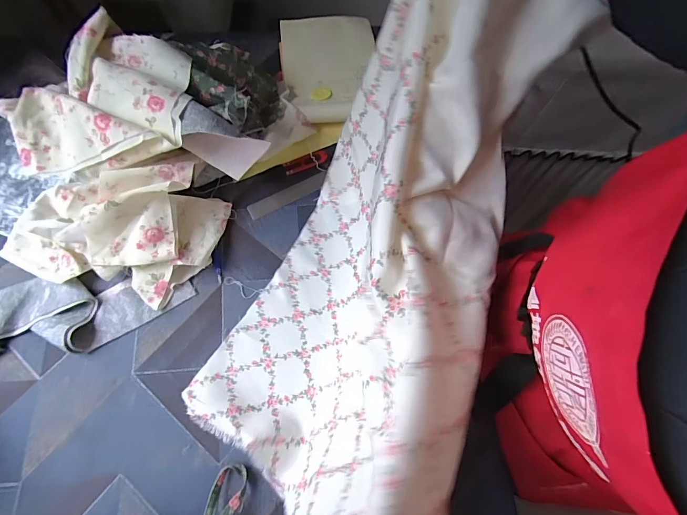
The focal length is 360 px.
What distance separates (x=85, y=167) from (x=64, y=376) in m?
0.29

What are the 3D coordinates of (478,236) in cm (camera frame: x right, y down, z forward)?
(15.0, -2.4, 39.9)

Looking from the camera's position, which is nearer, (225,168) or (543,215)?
(225,168)

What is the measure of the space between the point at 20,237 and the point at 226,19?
80.2 cm

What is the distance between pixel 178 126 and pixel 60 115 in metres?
0.20

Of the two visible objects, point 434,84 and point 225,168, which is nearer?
point 434,84

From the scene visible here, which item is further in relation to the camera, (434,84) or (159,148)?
(159,148)

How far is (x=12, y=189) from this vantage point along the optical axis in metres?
0.58

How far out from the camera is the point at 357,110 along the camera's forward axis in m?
0.52

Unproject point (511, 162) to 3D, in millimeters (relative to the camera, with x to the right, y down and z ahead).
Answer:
(457, -257, 978)

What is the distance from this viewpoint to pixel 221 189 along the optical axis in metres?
0.60

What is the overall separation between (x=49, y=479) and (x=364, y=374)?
1.374 feet

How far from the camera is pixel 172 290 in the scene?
0.54 meters

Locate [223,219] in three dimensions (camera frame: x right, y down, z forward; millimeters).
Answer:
(-190, -60, 571)

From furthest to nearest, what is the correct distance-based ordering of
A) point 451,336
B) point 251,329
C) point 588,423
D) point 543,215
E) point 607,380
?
point 543,215 > point 251,329 > point 451,336 > point 588,423 > point 607,380

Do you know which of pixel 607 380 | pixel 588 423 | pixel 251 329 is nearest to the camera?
pixel 607 380

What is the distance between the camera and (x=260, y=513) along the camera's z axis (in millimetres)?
455

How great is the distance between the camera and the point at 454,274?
0.38 metres

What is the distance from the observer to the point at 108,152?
497mm

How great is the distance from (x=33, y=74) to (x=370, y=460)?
863 millimetres

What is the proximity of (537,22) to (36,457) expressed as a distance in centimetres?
75.7

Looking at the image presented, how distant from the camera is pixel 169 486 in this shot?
0.46m

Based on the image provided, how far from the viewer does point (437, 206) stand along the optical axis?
0.39 metres
